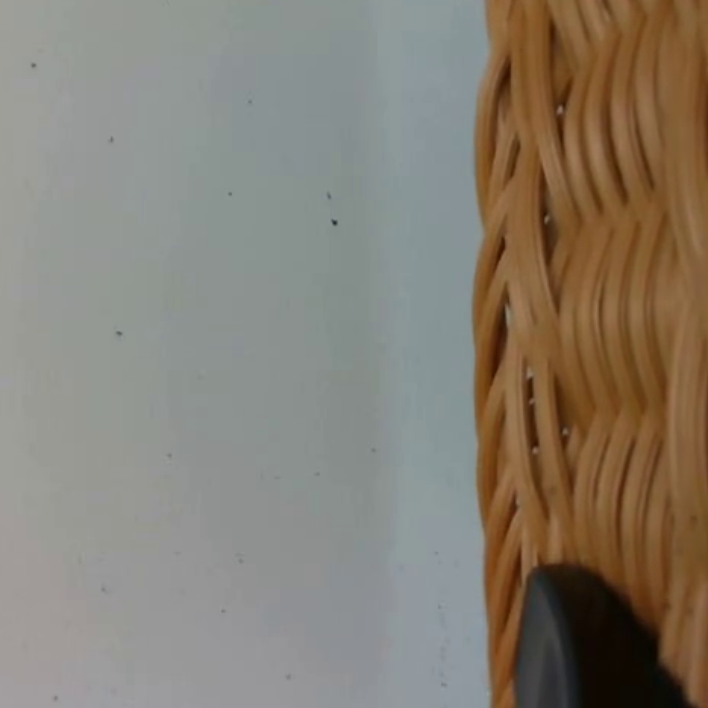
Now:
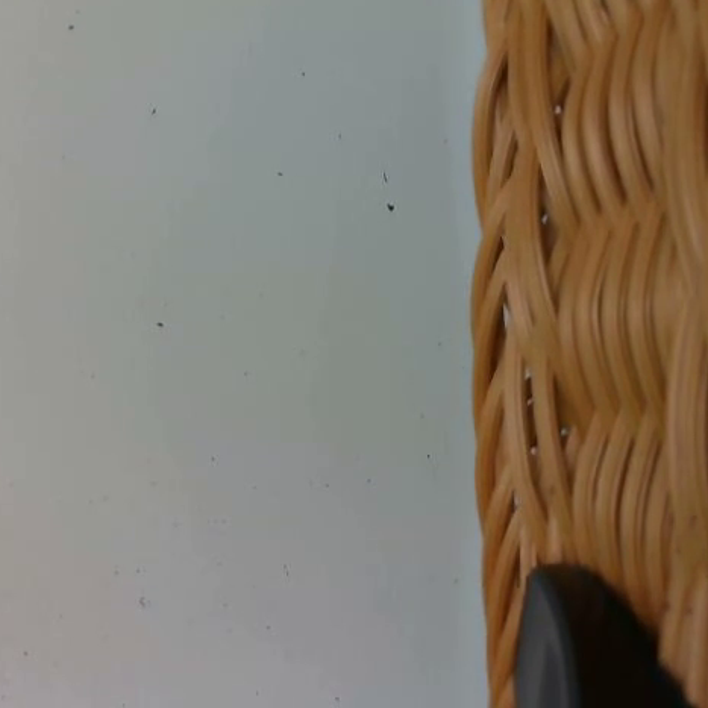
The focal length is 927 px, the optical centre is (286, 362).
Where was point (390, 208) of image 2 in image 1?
[334, 223]
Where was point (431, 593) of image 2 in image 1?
[384, 577]
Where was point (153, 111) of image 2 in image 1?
[115, 137]
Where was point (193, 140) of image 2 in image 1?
[153, 163]
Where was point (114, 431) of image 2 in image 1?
[84, 432]
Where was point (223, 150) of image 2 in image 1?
[181, 172]
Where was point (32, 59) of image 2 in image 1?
[2, 93]
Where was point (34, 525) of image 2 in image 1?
[11, 520]
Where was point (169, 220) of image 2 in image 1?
[131, 237]
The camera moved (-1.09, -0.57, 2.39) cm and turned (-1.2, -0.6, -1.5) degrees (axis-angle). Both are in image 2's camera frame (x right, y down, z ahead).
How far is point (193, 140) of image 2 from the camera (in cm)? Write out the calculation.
In image 1: (153, 163)
Lens distortion: small
Corrected for the turn = (153, 163) rotated by (1.2, 0.6, 1.5) degrees = (168, 140)
Shift in x = 168 − 193 = -25 px
Pixels from centre = 168 − 286 = -118 px
Depth = (focal length × move right − pixels from centre × move ahead) / shift = (927 × (-1.09) − (-118) × 2.39) / (-25) = (-1010.43 − (-282.02)) / (-25) = -728.41 / (-25) = 29.1 cm
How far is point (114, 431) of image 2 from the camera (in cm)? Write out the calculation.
In image 1: (84, 432)
Lens distortion: small
Corrected for the turn = (84, 432) rotated by (1.2, 0.6, 1.5) degrees = (93, 407)
Shift in y = 407 − 431 = -24 px
Pixels from centre = 407 − 362 = 45 px
Depth = (focal length × move down − pixels from centre × move ahead) / shift = (927 × (-0.57) − 45 × 2.39) / (-24) = (-528.39 − 107.55) / (-24) = -635.94 / (-24) = 26.5 cm
